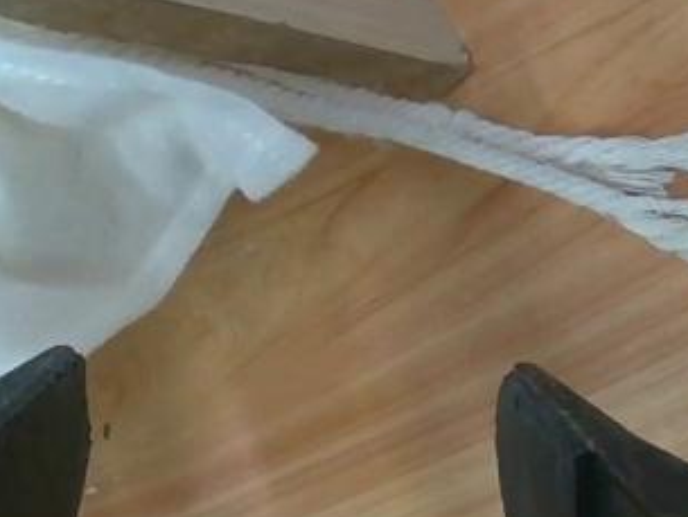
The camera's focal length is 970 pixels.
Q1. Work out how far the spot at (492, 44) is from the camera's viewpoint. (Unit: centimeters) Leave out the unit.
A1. 26.1

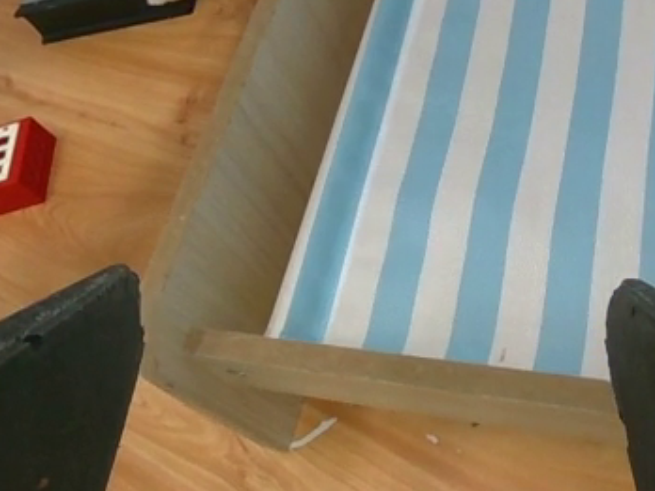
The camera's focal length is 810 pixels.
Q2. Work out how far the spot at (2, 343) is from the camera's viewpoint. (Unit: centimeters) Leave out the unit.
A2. 11.4

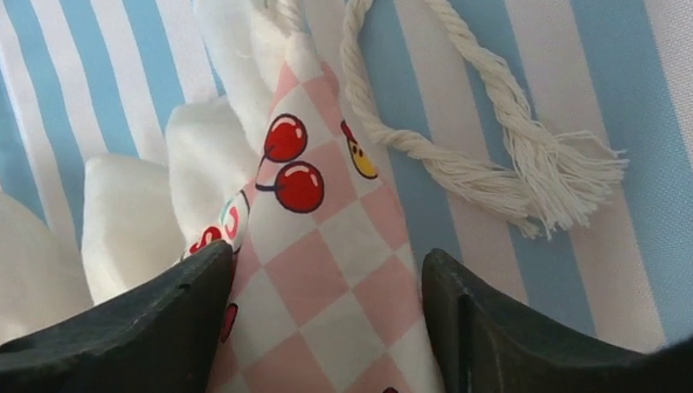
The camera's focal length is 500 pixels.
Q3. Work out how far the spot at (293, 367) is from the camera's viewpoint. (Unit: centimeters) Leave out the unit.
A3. 10.0

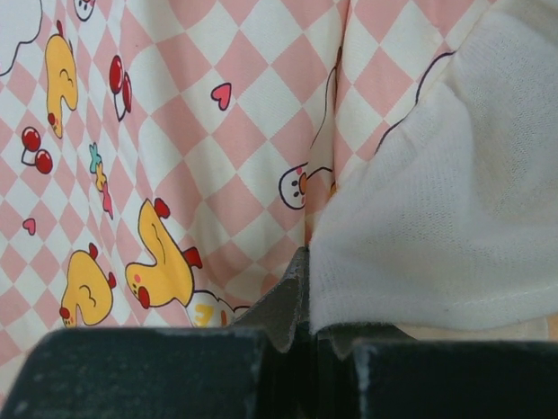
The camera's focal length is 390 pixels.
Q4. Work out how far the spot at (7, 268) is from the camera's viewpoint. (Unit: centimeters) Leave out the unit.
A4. 25.5

